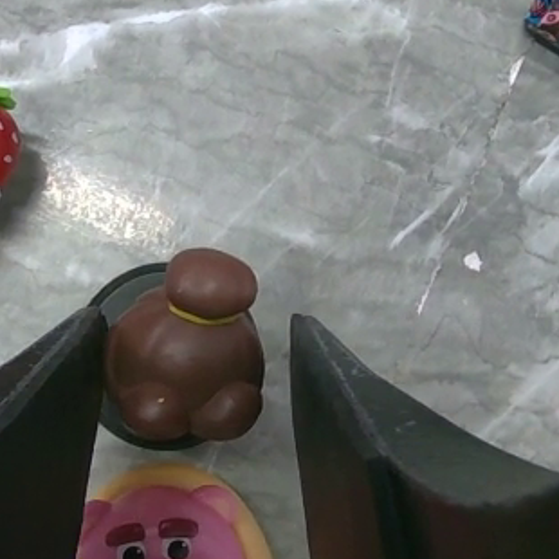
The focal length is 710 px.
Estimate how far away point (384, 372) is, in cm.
18.6
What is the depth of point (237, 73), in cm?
19.2
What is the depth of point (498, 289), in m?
0.191
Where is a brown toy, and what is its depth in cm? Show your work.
Pixel: (184, 348)
Opposite edges: (184, 251), (184, 435)
Apparent span = 435 - 251 = 184 px
True span ~ 3.1 cm
Distance = focal length * true span / apparent span = 710 * 3.1 / 184 = 12.0 cm
